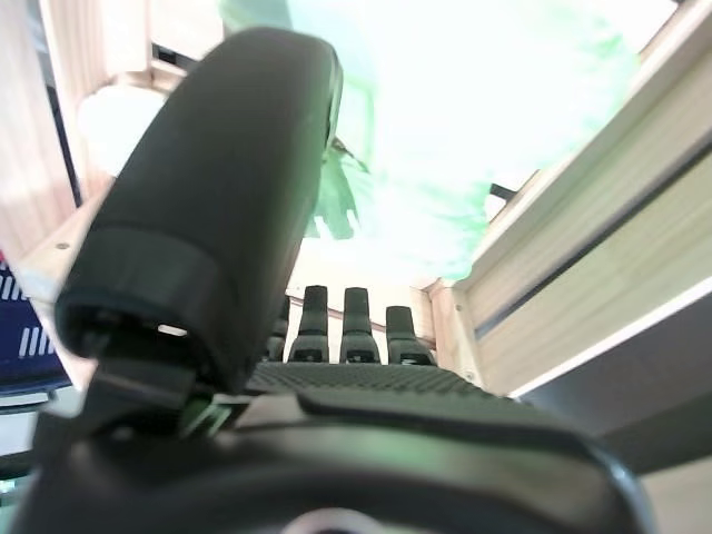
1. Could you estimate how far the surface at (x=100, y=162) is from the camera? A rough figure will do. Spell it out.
Twenty-six centimetres
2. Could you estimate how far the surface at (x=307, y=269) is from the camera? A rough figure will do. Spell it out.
Thirty-six centimetres
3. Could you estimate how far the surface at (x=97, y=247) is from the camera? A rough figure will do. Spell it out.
Five centimetres
